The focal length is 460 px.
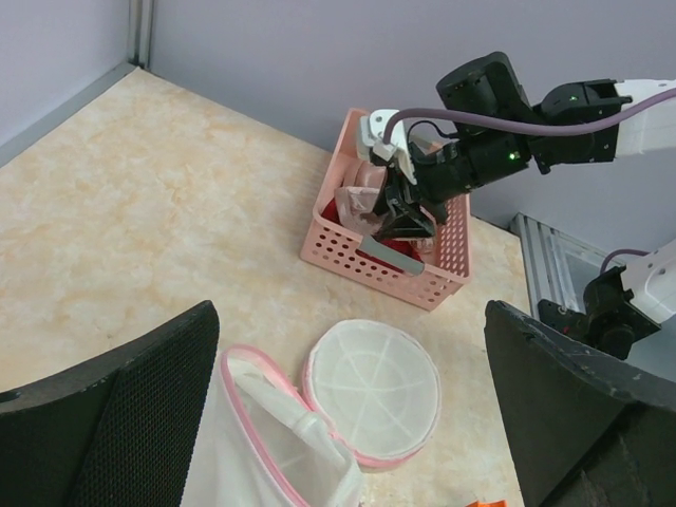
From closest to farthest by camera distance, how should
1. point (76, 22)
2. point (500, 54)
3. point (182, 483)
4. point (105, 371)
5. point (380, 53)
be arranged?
point (105, 371) < point (182, 483) < point (500, 54) < point (76, 22) < point (380, 53)

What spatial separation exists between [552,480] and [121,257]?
48.9 cm

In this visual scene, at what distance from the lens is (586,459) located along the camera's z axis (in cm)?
8.3

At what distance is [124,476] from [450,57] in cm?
73.3

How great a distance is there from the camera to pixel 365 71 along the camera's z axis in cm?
73.6

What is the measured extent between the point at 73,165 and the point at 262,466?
0.453 meters

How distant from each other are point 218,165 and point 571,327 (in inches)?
21.50

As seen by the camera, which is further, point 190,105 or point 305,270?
point 190,105

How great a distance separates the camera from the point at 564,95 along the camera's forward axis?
401mm

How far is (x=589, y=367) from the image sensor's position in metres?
0.089

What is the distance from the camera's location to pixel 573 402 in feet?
0.288

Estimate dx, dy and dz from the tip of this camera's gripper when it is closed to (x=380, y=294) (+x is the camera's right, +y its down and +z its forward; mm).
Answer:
(52, 34, 448)

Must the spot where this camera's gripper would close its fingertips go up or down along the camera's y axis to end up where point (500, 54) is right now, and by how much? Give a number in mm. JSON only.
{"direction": "up", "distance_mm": 204}

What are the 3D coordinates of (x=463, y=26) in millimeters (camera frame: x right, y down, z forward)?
(186, -336, 668)

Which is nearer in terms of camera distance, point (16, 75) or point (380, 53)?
point (16, 75)

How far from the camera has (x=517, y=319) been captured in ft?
0.397

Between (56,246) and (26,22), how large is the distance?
25.8 centimetres

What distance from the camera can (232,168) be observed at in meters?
0.654

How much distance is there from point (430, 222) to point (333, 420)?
24.5 centimetres

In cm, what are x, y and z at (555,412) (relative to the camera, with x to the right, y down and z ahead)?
(4.6, 3.4, 9.6)

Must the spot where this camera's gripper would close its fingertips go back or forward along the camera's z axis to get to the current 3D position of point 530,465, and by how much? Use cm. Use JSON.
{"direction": "back", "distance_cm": 4.0}

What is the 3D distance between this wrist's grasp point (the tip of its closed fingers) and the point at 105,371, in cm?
7.8

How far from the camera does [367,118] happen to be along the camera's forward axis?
1.493 feet

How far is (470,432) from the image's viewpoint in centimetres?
50.6

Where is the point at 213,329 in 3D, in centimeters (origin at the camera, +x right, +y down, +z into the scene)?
(-3.9, 2.4, 14.4)

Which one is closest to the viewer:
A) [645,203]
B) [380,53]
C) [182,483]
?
[182,483]
